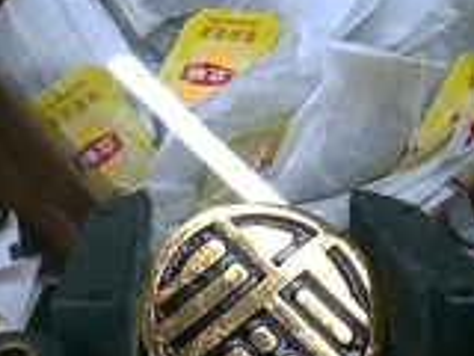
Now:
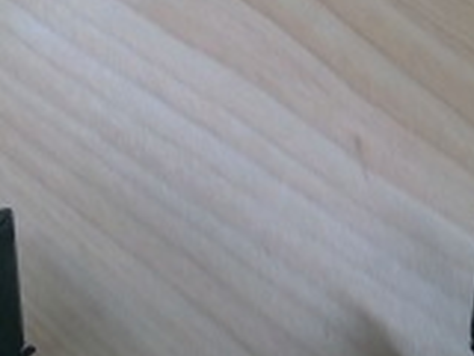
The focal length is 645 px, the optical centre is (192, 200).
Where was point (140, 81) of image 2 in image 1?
out of view
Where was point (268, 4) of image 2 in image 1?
out of view
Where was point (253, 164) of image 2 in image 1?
out of view
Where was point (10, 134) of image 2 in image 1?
out of view
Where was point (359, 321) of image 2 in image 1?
out of view
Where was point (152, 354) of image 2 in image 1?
out of view
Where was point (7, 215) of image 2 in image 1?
on the gripper
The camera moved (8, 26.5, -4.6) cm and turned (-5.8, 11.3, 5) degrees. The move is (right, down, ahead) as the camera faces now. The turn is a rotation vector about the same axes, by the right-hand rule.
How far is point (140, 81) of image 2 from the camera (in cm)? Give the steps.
In image 1: out of view, so can't triangulate
Depth by eye ≈ 13.0 cm
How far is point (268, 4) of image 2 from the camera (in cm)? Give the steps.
In image 1: out of view, so can't triangulate
Depth by eye ≈ 14.3 cm
